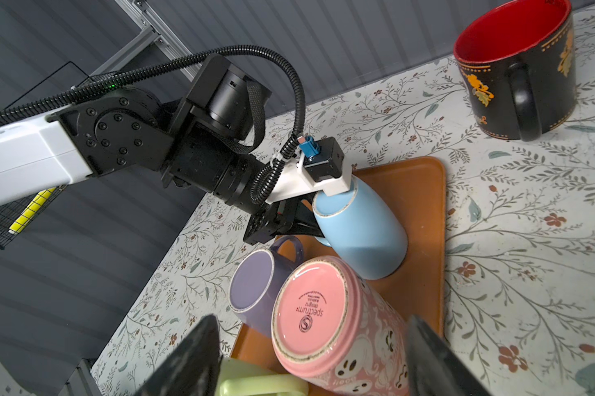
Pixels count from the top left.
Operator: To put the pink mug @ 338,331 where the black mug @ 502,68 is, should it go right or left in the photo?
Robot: right
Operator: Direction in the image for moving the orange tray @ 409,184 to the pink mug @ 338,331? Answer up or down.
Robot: down
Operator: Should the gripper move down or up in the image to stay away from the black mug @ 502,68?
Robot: down
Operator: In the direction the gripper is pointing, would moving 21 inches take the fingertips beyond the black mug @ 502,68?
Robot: yes
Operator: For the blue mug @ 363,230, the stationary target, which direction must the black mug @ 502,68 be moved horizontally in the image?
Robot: left
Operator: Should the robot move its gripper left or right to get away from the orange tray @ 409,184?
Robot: left
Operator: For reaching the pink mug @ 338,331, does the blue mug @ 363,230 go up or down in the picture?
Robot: down
